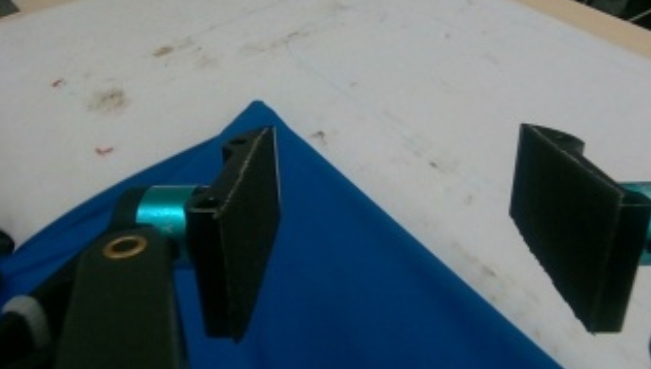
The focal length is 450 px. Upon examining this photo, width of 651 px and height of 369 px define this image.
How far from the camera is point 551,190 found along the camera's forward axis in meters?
0.091

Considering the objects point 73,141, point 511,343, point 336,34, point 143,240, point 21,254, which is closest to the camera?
point 143,240

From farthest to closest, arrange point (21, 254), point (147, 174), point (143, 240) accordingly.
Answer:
point (147, 174), point (21, 254), point (143, 240)

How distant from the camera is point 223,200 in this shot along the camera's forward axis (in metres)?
0.078

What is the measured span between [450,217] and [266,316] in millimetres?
108

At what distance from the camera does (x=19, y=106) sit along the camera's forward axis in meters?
0.327

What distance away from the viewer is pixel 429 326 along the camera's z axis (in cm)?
20.0

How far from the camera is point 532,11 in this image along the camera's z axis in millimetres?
383

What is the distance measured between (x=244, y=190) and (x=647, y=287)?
215mm

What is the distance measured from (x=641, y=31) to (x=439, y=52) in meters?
0.188

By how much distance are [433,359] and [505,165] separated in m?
0.128

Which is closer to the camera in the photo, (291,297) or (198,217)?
(198,217)

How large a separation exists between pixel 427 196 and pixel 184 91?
19.2 centimetres

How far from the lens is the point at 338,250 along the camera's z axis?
0.228 meters

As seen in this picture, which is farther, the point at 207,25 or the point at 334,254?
the point at 207,25

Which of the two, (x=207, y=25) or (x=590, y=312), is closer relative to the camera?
(x=590, y=312)

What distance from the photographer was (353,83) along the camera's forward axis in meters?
0.324

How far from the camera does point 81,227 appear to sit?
0.789 feet

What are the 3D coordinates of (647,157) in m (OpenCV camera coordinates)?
(0.197, -0.016, 0.260)

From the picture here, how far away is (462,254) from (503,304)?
0.031 m

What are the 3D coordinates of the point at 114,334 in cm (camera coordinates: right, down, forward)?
(-2.5, 1.8, 5.5)

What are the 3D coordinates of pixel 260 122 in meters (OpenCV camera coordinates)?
(-0.041, -0.040, 0.289)

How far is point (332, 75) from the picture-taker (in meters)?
0.333
